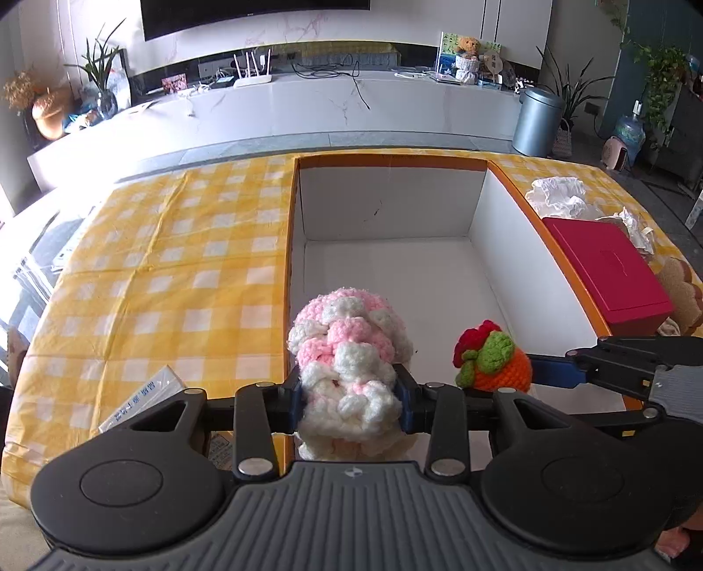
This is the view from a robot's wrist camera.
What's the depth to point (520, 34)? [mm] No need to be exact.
about 1328 mm
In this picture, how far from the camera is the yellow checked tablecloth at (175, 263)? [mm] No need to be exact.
about 359 mm
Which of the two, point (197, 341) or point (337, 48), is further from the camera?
point (337, 48)
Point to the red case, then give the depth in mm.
(608, 272), 206 mm
